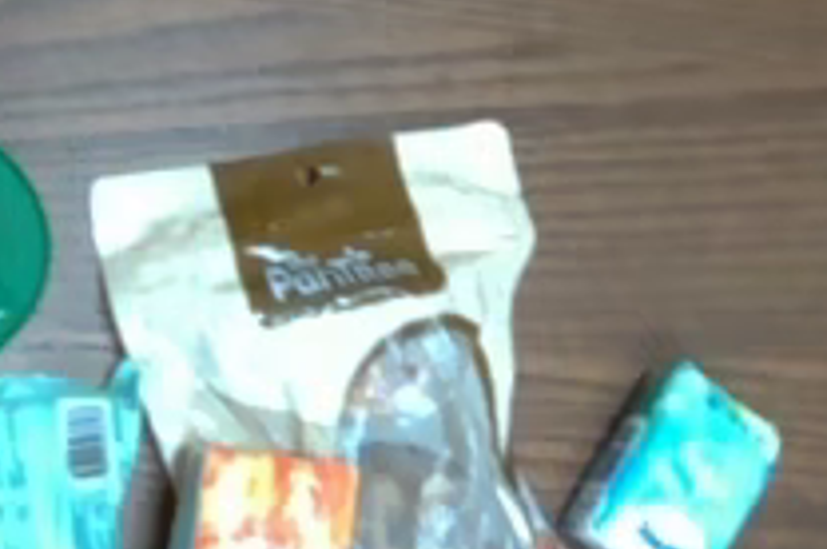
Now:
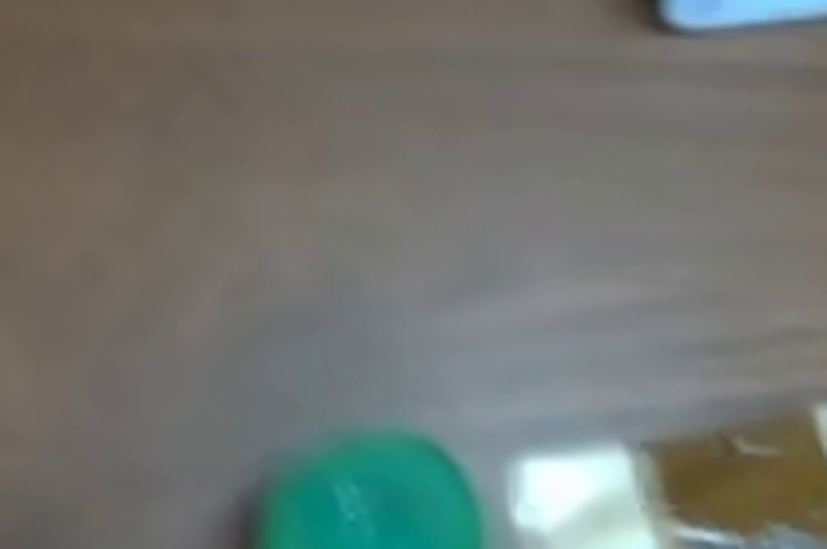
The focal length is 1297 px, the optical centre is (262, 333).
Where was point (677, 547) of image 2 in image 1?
[251, 266]
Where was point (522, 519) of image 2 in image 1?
[99, 238]
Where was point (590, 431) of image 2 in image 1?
[162, 147]
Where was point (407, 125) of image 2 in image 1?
out of view
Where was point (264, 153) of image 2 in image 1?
out of view
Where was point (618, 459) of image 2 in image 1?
[200, 181]
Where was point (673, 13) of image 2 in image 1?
out of view
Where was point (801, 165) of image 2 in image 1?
out of view
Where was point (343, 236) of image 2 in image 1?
out of view
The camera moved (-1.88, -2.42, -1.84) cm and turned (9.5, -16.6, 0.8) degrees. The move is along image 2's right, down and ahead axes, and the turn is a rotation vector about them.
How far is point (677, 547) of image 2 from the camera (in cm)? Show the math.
Same point in image 1: (251, 266)
Lens distortion: small
Corrected for the turn = (251, 266) rotated by (-9.5, 16.6, -0.8) degrees = (639, 482)
Parallax in y = 482 - 547 = -65 px
Pixels from centre = 482 - 333 = 149 px
Depth = (focal length · move down - pixels from centre · move ahead) / parallax = (1297 · (-2.42) - 149 · (-1.84)) / (-65) = (-3138.74 - (-274.16)) / (-65) = -2864.58 / (-65) = 44.1 cm
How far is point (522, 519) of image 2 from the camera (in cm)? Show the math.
Same point in image 1: (99, 238)
Lens distortion: small
Corrected for the turn = (99, 238) rotated by (-9.5, 16.6, -0.8) degrees = (479, 455)
Parallax in y = 455 - 519 = -64 px
Pixels from centre = 455 - 333 = 122 px
Depth = (focal length · move down - pixels from centre · move ahead) / parallax = (1297 · (-2.42) - 122 · (-1.84)) / (-64) = (-3138.74 - (-224.48)) / (-64) = -2914.26 / (-64) = 45.5 cm
